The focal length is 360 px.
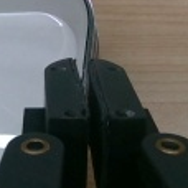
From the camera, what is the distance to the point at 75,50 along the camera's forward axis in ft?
0.500

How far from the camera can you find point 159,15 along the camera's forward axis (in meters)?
0.161

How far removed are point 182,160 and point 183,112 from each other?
0.071 metres

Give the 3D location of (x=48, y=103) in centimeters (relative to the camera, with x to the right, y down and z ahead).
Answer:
(-1.0, 0.2, 8.1)

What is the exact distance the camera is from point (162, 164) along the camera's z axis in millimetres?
68

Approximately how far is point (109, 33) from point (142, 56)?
19mm

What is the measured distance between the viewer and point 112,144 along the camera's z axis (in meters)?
0.078

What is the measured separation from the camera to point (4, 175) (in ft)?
0.201

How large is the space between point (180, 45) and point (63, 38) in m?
0.050

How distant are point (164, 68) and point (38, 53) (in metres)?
0.053

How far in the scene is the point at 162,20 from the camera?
0.160 m

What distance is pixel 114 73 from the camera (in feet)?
0.321

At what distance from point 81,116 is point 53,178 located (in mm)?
20

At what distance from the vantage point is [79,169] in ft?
0.265

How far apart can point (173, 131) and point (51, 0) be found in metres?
0.076

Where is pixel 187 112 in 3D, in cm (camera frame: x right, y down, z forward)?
(3.4, 0.7, 13.8)

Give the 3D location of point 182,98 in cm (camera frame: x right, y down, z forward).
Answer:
(3.3, 0.1, 14.1)

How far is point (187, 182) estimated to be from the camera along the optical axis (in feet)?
0.209
